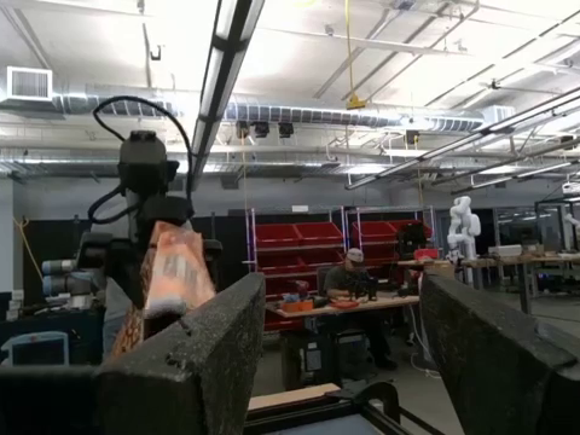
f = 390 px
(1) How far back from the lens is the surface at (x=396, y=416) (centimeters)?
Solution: 73.1 centimeters
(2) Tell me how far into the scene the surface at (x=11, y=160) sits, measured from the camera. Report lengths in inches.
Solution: 165.0 inches
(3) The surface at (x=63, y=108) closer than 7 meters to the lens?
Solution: yes
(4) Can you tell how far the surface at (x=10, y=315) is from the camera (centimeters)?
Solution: 231.2 centimeters
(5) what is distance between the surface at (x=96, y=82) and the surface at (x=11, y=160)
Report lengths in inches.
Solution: 56.8 inches
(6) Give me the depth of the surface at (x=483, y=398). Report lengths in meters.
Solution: 0.073 meters
